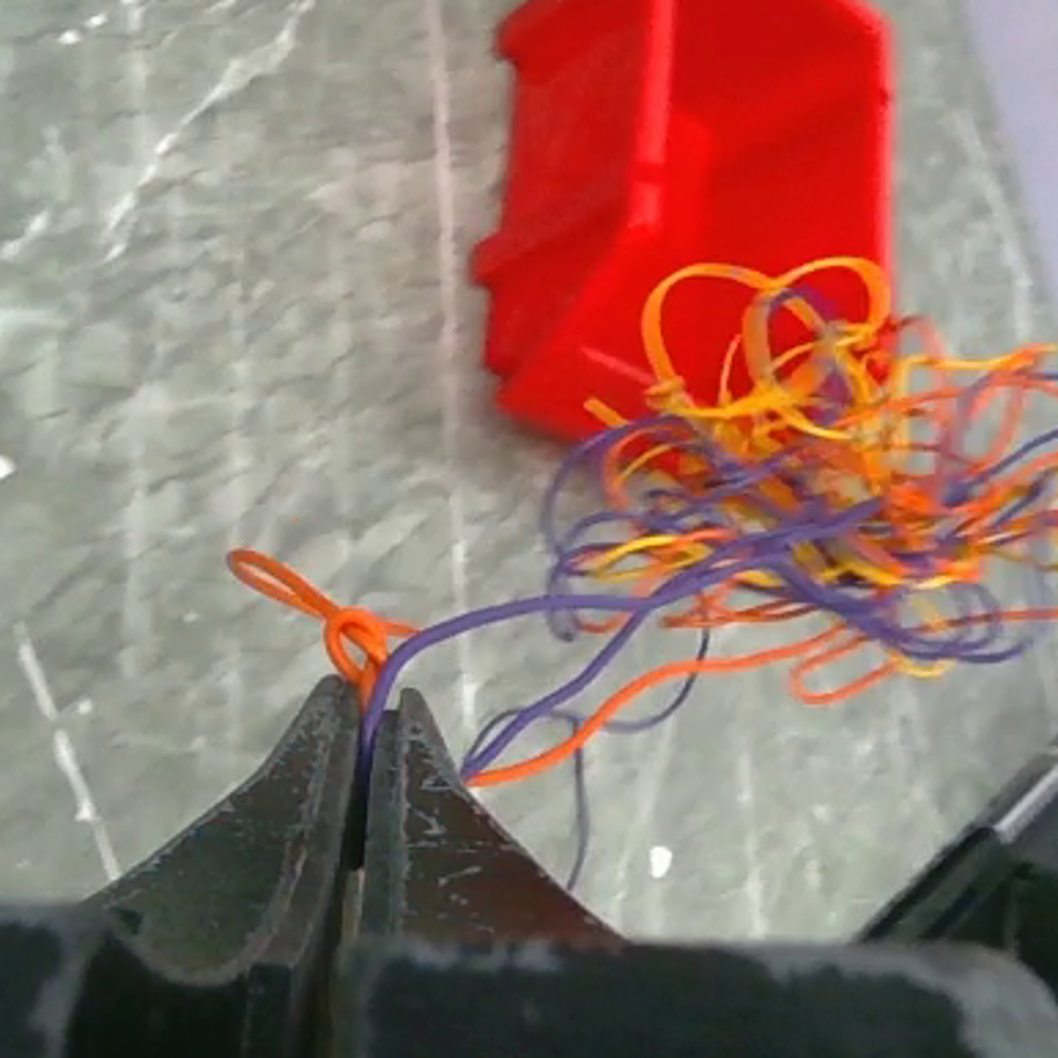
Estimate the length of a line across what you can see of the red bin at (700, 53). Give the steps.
Actual size ≈ 12.9 cm
Edge pixels: (510, 168), (885, 175)
Size in pixels = √((885 − 510)² + (175 − 168)²) = 375 px
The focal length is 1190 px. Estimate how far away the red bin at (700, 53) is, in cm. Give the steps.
Depth = focal length × actual size ÷ size in pixels = 1190 × 12.9 ÷ 375 = 40.9 cm
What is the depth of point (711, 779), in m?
0.416
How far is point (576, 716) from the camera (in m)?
0.383
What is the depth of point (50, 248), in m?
0.301
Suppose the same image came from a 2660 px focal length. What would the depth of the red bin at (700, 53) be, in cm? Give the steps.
Depth = focal length × actual size ÷ size in pixels = 2660 × 12.9 ÷ 375 = 91.5 cm
